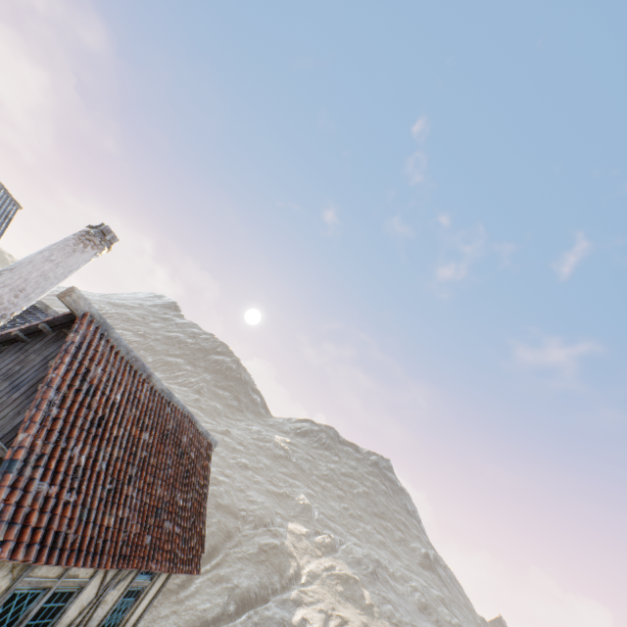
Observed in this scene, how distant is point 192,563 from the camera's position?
28.9 feet

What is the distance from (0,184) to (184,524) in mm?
16145

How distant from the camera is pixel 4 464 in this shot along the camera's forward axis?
422 centimetres

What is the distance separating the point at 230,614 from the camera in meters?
27.0

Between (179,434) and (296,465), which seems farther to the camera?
(296,465)

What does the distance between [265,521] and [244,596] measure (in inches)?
613

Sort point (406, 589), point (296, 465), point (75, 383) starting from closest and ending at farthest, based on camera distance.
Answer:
point (75, 383) → point (406, 589) → point (296, 465)

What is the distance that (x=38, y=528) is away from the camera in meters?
4.43

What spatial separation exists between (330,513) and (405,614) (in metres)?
23.5

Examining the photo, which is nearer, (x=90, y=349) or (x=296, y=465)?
(x=90, y=349)

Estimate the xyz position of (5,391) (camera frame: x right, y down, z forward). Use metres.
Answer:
(-5.27, 1.33, 5.36)

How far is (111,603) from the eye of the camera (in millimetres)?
6820

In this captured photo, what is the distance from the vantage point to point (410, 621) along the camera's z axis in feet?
135

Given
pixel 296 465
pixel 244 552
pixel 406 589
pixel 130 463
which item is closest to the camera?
pixel 130 463

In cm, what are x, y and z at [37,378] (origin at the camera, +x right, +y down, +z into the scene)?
(-482, 114, 548)

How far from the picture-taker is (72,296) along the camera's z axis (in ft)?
18.9

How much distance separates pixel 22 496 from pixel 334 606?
43.6 meters

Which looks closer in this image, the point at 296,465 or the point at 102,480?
the point at 102,480

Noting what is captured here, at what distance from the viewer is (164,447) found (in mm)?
8312

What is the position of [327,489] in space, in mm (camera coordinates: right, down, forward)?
(3464, 42877, 76438)

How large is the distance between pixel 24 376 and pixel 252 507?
160ft

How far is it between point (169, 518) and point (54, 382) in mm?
5120

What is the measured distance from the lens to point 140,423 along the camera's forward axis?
7.36 m
